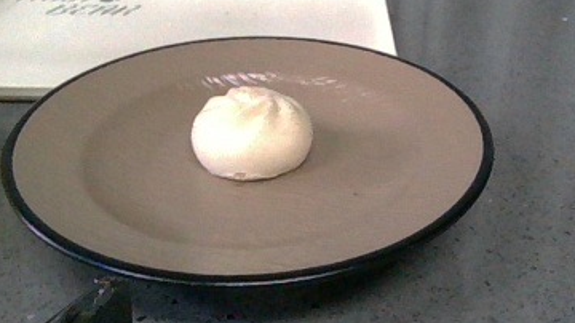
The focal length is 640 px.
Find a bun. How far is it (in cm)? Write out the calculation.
Location: (251, 131)
Endpoints: (190, 133), (312, 133)
Span in pixels = 312 - 190 = 122 px
True span ≈ 5.8 cm
Depth = focal length · true span / span in pixels = 640 · 5.8 / 122 = 30.4 cm
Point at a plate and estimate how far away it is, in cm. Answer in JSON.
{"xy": [387, 165], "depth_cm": 31.5}
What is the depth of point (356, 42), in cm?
53.2
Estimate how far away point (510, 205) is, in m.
0.334
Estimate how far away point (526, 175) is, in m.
0.361
